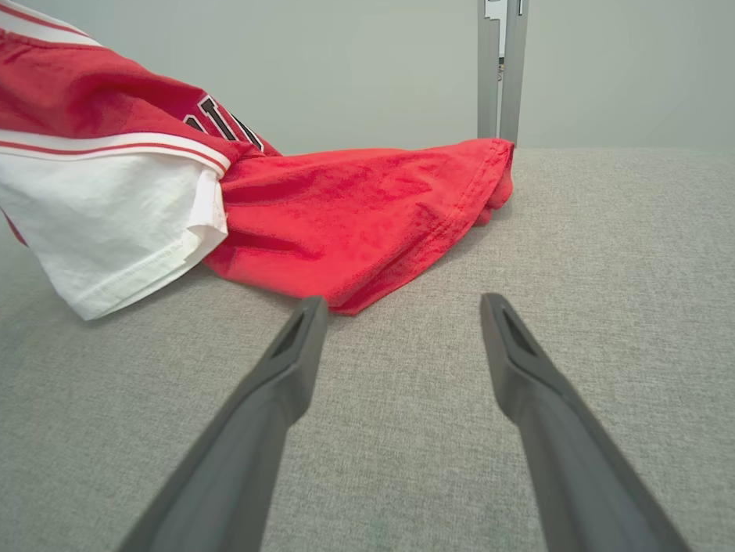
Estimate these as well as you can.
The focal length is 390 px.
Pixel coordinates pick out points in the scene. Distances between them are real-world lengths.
The segment joining the spot at (700, 452) and the spot at (148, 92) has a length of 38.0 cm.
The distance between the camera and the spot at (431, 234) comes out to 25.6 cm.
In this image, the depth of the spot at (473, 63) is roughly 65.4 cm.
The distance between the camera and the spot at (700, 452) comes out to 15.1 cm.
The distance from the camera to the spot at (338, 270) is 24.0 cm.
Seen from the camera, the spot at (662, 331) lies at a depth of 19.4 cm.
In this image, the depth of the spot at (148, 92) is roughly 27.7 cm.
